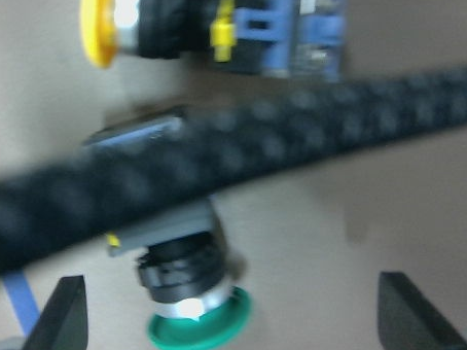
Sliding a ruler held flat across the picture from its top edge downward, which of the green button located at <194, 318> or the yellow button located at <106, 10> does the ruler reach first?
The yellow button.
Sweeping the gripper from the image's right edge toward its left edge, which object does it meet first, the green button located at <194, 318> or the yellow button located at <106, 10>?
The green button.
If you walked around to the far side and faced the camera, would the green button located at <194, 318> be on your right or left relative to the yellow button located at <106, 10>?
Left.
